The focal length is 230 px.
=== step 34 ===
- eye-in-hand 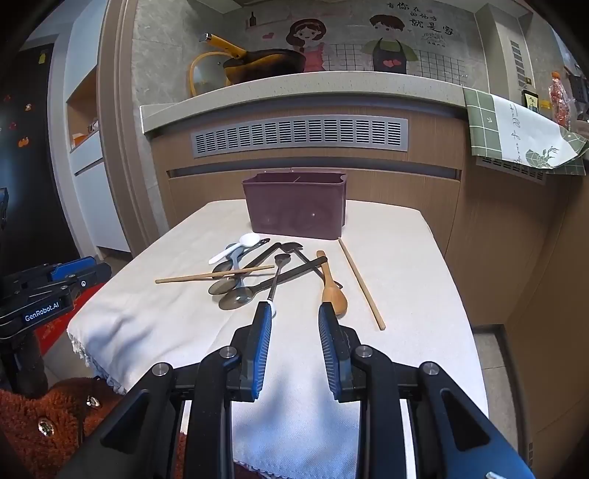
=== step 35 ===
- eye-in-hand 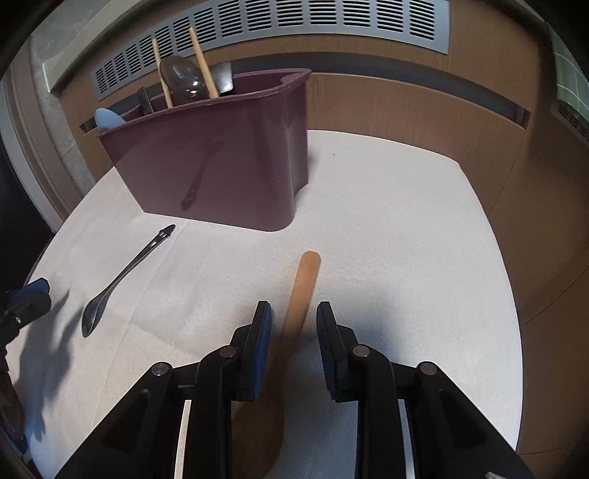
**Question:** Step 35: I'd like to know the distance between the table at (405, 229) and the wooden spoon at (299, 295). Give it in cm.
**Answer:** 9.9

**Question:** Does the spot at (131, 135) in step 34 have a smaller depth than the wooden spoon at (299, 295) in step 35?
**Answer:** no

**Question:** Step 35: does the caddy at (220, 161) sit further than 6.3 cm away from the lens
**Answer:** yes

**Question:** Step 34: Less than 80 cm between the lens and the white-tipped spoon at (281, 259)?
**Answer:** yes

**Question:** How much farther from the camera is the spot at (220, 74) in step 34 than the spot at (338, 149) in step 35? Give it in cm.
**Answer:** 54.1

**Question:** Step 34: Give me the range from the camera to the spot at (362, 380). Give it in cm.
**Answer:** 6.7

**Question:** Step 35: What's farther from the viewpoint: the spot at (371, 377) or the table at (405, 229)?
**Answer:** table at (405, 229)

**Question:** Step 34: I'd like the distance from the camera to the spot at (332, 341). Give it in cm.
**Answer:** 8.6

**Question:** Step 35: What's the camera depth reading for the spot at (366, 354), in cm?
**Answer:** 7.7

